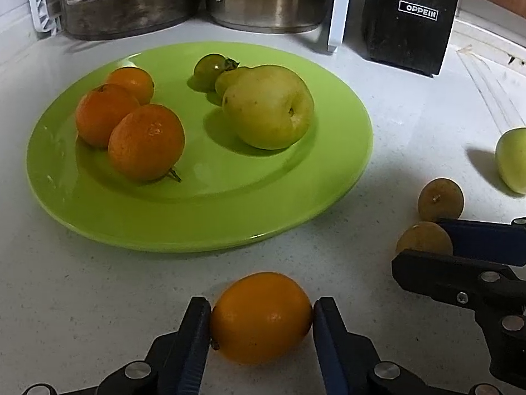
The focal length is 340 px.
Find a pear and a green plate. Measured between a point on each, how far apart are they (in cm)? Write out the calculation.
Pear: at (269, 106), depth: about 17.2 cm
Green plate: at (322, 198), depth: about 16.2 cm
Difference in the image plane: about 5.4 cm
Depth difference = 17.2 - 16.2 = 1.0 cm
Total distance = sqrt(difference in the image plane^2 + depth difference^2) = sqrt(5.4^2 + 1.0^2) = 5.5 cm
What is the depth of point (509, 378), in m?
0.067
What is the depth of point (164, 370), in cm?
8.0
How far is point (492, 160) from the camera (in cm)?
22.8
